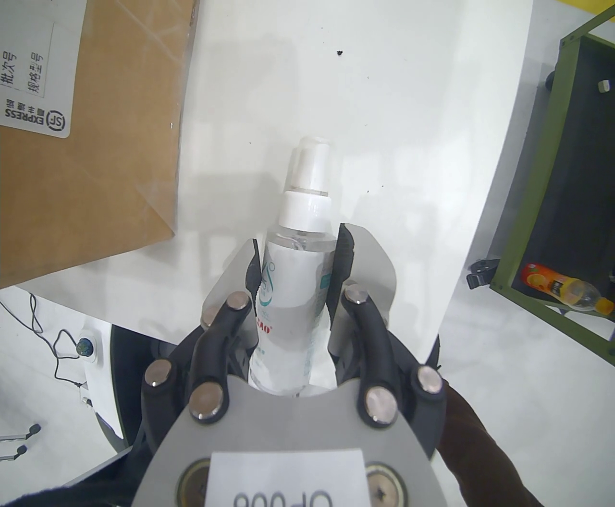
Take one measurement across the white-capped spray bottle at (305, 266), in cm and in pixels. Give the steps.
Real size ≈ 3.4 cm
Edges: (263, 260), (331, 271)
Size in the image = √((331 − 263)² + (271 − 260)²) = 69 px
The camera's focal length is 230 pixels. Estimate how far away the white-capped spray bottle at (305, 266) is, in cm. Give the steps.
Distance = focal length × real size ÷ size in the image = 230 × 3.4 ÷ 69 = 11.3 cm
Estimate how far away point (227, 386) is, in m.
0.061
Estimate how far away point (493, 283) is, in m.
0.583
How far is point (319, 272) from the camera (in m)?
0.112
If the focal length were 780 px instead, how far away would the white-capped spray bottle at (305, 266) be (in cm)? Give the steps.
Distance = focal length × real size ÷ size in the image = 780 × 3.4 ÷ 69 = 38.4 cm
